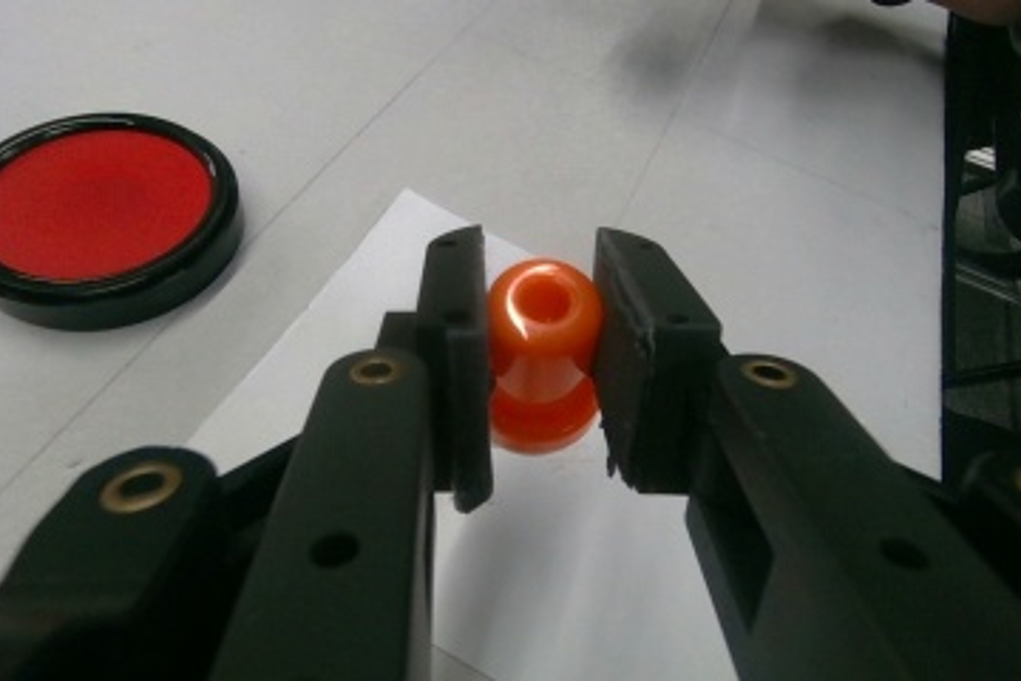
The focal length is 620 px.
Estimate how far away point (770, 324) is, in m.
0.188
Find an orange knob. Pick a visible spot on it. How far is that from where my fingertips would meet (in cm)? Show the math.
Where the fingertips would meet: pixel (523, 314), depth ≈ 10.8 cm
Orange knob: pixel (543, 299), depth ≈ 10.3 cm
Ahead = object depth − fingertip depth = 10.3 − 10.8 = -0.5 cm
Right of the fingertips ≈ 0.3 cm
Down from the fingertips ≈ -0.2 cm
Straight-line distance = √(ahead² + right² + down²) = √((-0.5)² + 0.3² + (-0.2)²) = 0.6 cm
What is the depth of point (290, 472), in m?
0.060
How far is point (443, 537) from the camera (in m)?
0.138
